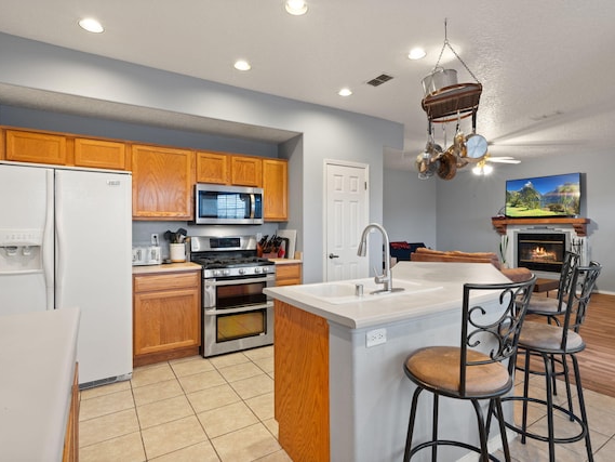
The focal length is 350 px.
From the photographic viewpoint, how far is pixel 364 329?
146 cm

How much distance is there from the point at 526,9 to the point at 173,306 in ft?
12.3

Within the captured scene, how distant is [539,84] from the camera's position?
3523mm

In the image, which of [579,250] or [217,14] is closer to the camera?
[217,14]

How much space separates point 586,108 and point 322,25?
3735 mm

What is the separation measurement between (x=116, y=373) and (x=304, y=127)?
308 centimetres

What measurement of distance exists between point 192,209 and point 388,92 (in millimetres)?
2510

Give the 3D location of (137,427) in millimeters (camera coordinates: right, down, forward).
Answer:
(-1106, 1287, 2331)

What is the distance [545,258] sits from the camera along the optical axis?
7025 millimetres

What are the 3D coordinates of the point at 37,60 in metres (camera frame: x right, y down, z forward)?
(-2.15, -1.36, 2.88)

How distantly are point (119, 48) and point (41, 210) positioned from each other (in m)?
1.44

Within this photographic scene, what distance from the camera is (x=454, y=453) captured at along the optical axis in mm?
1750

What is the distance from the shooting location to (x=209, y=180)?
396cm

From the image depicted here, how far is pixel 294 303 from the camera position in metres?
1.76

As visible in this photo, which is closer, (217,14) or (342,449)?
(342,449)

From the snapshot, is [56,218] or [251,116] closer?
[56,218]

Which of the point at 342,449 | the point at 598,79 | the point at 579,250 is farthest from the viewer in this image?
the point at 579,250

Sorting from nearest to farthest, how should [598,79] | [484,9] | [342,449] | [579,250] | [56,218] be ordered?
[342,449]
[484,9]
[56,218]
[598,79]
[579,250]

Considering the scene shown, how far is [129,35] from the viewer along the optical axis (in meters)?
2.76

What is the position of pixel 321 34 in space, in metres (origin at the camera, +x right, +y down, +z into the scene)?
(0.11, -1.52, 2.70)

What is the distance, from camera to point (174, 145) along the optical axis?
4.12 metres

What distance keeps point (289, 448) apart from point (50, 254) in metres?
2.26

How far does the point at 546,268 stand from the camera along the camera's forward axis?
697 cm
